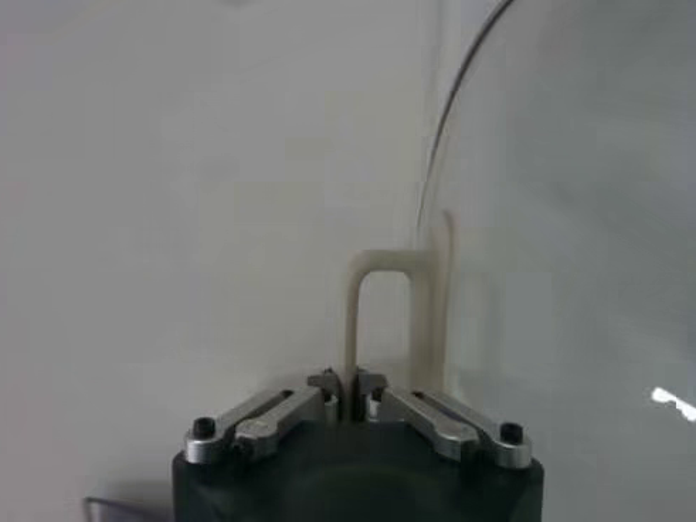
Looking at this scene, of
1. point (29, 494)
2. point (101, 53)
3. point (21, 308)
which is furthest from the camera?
point (29, 494)

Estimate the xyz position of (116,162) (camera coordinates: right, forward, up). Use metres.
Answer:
(-0.257, 0.504, 0.109)

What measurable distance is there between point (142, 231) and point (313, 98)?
251 mm

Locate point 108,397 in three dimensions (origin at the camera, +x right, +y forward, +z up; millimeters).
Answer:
(-324, 610, -184)

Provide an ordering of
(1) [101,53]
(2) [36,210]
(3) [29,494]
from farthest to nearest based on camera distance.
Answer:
(3) [29,494]
(2) [36,210]
(1) [101,53]

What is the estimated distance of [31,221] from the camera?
0.514 meters

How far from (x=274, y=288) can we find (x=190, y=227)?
4.90 inches

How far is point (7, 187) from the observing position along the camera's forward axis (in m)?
0.495

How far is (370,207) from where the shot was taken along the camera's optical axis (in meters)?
0.553

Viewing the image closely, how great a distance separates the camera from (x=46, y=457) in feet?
2.080

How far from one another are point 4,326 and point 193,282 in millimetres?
244

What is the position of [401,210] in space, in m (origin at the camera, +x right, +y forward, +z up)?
(0.063, 0.557, 0.059)

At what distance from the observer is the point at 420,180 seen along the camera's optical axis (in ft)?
1.794

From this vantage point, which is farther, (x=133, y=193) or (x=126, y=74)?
(x=133, y=193)

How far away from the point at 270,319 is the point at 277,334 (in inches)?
0.89

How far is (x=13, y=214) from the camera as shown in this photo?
0.508 meters

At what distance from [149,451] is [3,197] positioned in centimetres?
38.6

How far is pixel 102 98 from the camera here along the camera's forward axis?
477 millimetres

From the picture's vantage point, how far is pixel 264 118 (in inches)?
19.88

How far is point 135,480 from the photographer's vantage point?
663mm

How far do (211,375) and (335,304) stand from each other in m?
0.193

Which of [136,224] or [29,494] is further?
[29,494]

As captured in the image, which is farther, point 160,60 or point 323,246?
point 323,246
